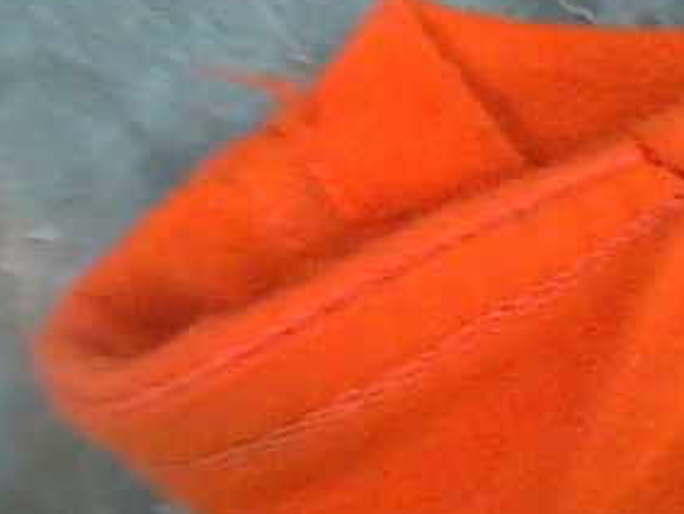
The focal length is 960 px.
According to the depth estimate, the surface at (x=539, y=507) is 0.113 metres from the camera.
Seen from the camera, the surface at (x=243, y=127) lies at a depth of 0.112 metres.
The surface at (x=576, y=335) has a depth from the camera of 0.113 metres.
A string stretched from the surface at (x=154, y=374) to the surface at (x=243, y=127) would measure 0.030 metres.
